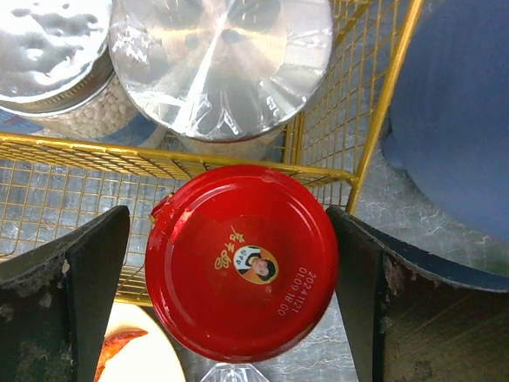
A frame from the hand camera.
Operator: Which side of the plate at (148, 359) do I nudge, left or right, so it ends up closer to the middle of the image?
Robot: Left
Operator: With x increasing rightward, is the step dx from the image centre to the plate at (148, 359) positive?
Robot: No
